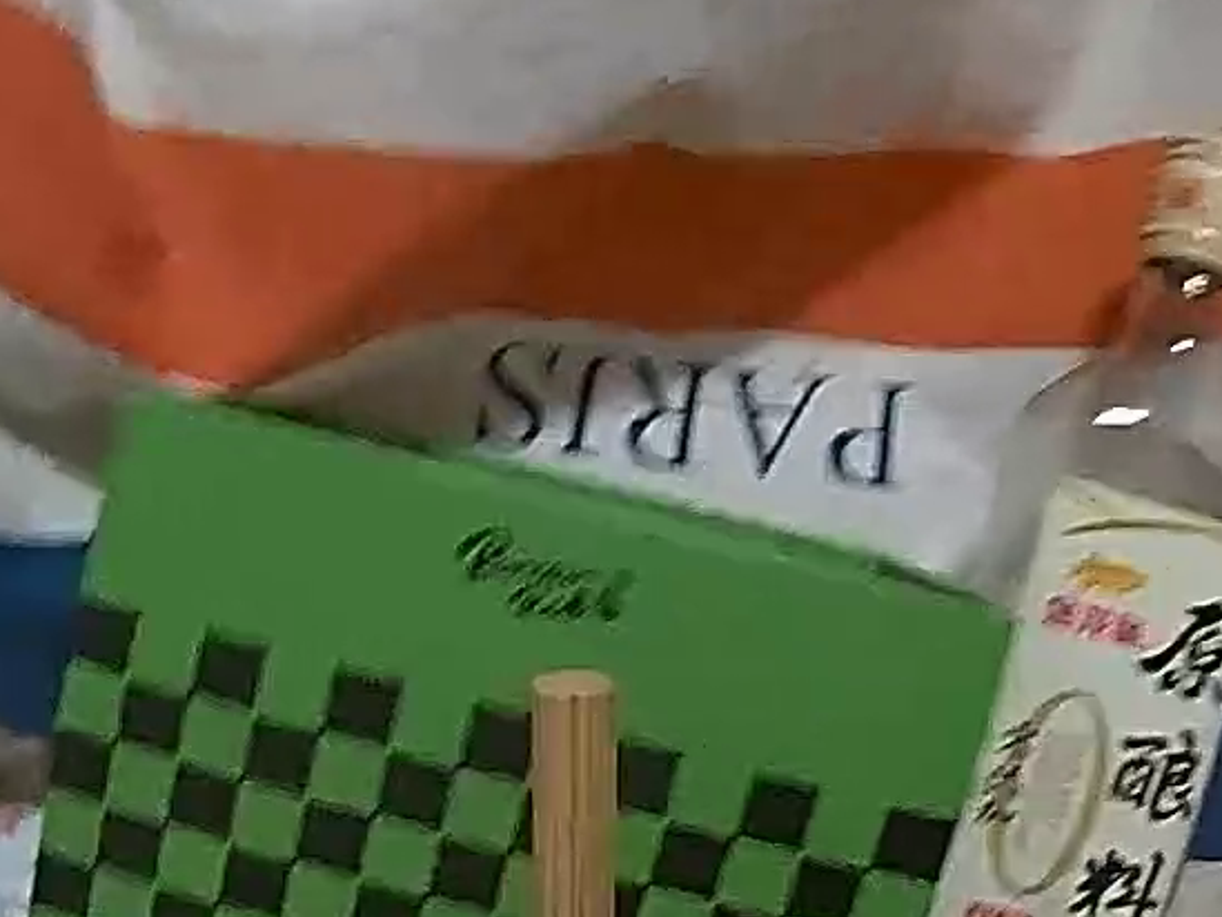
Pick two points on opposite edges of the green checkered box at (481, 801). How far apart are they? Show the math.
True size ≈ 17.3 cm
Edge pixels: (61, 706), (927, 902)
Size in the image = √((927 - 61)² + (902 - 706)²) = 888 px
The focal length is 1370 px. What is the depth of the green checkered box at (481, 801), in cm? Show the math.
Distance from the camera = focal length × true size / size in the image = 1370 × 17.3 / 888 = 26.7 cm
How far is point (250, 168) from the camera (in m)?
0.315
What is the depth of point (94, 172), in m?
0.312
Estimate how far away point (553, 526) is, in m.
0.246
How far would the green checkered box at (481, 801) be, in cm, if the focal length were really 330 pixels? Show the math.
Distance from the camera = focal length × true size / size in the image = 330 × 17.3 / 888 = 6.4 cm
